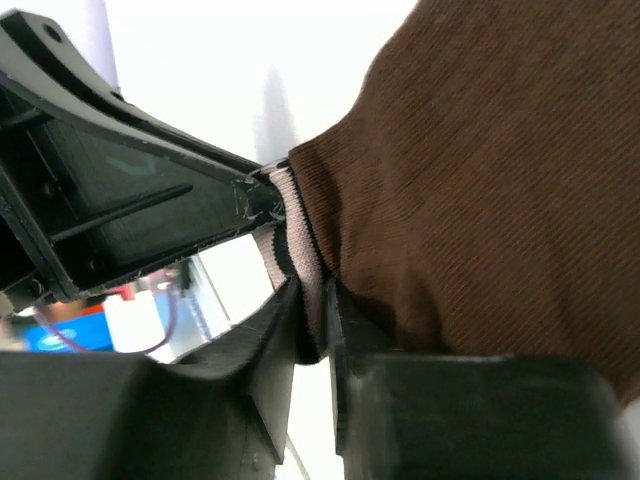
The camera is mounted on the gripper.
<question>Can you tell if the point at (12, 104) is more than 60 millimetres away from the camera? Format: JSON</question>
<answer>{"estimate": true}</answer>
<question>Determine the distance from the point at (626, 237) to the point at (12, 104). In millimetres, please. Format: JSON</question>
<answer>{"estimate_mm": 163}</answer>
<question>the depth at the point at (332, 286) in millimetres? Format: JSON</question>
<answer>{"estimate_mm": 134}</answer>
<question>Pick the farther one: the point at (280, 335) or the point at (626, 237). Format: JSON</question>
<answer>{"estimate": "point at (280, 335)"}</answer>
